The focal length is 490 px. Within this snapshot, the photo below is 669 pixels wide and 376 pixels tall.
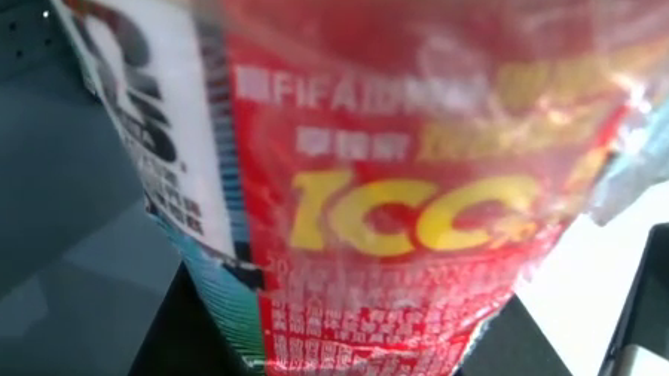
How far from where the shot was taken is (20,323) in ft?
0.80

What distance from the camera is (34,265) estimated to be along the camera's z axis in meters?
0.27

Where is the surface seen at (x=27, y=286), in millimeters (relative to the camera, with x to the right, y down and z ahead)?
(-172, 55, 256)

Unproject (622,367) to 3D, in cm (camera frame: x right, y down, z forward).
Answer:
(24.2, 15.3, 43.6)

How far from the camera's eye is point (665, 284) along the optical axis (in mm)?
493

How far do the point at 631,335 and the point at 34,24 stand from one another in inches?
21.81

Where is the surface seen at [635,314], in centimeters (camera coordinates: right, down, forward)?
(27.3, 11.5, 47.1)

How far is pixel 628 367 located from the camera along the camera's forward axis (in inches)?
17.13

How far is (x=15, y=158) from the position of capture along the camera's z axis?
0.997 ft

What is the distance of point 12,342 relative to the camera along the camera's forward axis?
23.7 centimetres

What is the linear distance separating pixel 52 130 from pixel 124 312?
152 mm

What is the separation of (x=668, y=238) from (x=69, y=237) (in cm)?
56.2

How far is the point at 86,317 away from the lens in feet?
0.85

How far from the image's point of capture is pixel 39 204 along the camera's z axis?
289 mm

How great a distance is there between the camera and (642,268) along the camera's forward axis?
1.673ft

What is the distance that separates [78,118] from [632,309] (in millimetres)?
510
